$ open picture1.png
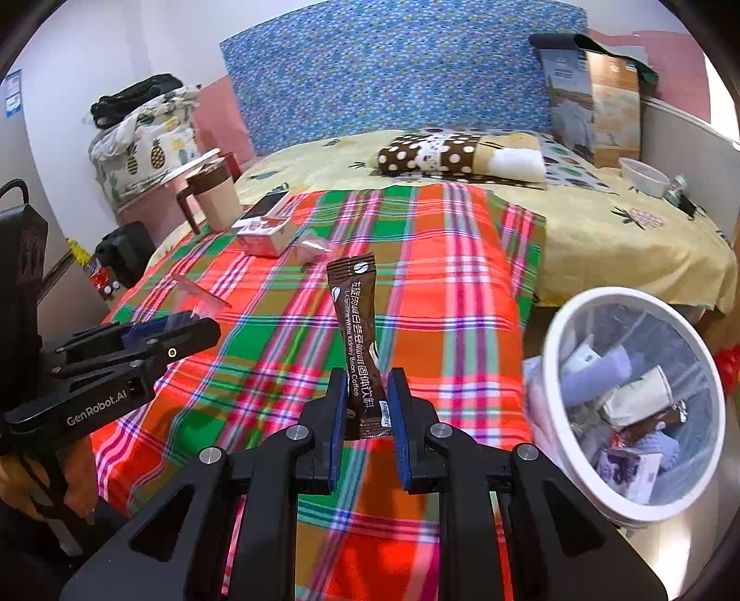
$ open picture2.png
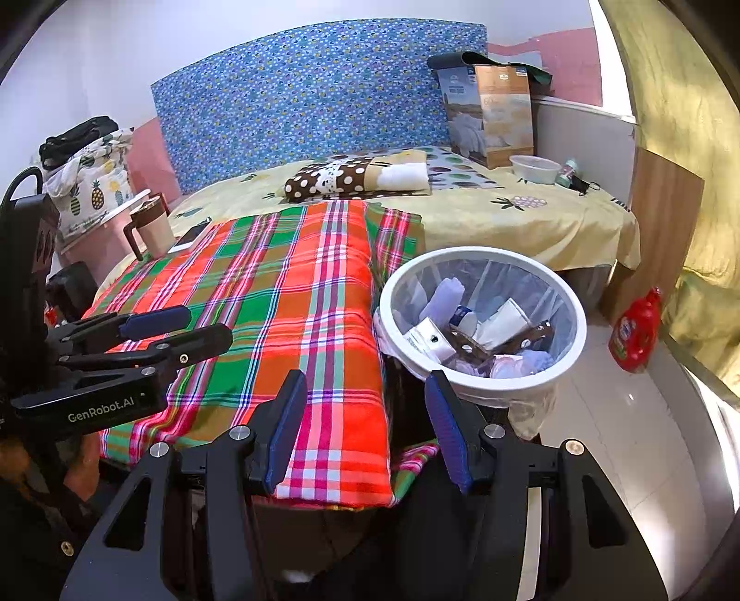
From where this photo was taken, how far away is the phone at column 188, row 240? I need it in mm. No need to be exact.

Approximately 549 mm.

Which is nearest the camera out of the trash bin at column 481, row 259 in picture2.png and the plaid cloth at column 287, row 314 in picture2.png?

The plaid cloth.

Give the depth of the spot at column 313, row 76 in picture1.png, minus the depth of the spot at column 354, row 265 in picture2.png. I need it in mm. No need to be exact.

689 mm.

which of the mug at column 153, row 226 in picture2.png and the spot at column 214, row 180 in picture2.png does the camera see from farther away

The spot at column 214, row 180 in picture2.png.

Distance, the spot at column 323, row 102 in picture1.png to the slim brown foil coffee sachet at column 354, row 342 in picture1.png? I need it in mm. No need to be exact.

Approximately 1486 mm.

